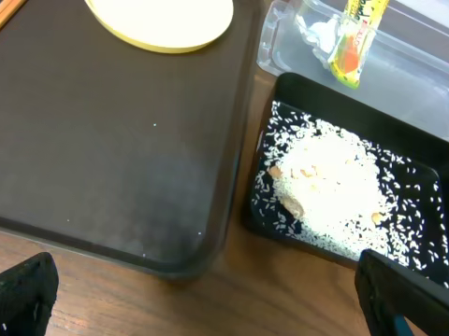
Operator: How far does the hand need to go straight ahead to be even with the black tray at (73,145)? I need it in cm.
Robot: Estimated 18.8 cm.
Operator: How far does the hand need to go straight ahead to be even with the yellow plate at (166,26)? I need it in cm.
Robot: Estimated 32.7 cm.
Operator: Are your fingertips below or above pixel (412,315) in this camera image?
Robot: The fingertips appear above pixel (412,315) in the camera image.
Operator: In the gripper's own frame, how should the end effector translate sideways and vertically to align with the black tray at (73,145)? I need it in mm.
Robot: Shift 118 mm left and 27 mm down.
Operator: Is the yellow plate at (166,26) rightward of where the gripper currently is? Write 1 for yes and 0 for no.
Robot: 0
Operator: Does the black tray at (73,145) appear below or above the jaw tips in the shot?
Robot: The black tray at (73,145) appears above the jaw tips in the shot.
